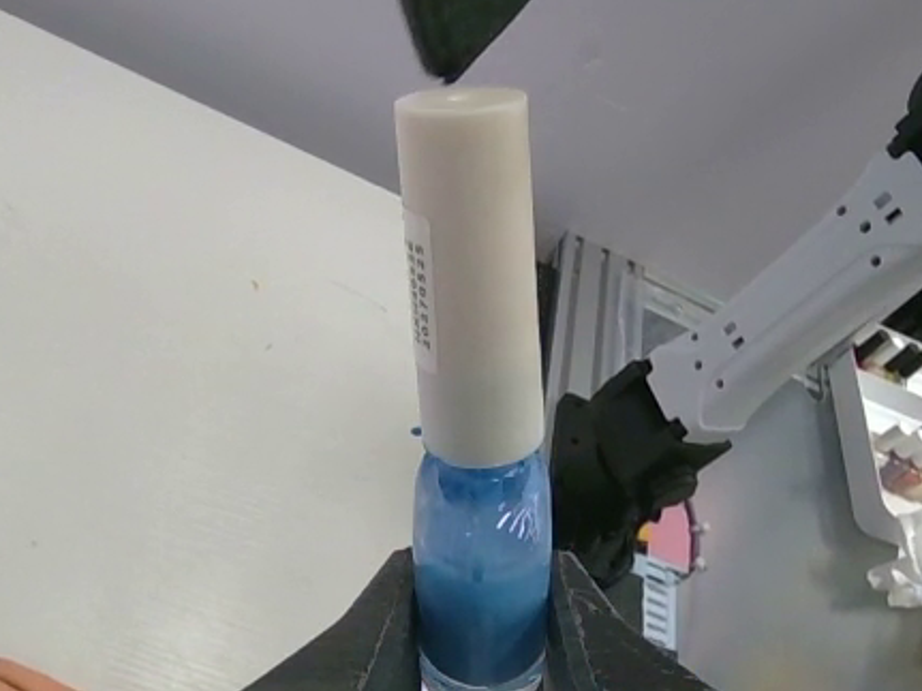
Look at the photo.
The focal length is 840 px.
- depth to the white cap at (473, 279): 0.10 meters
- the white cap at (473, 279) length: 0.05 meters
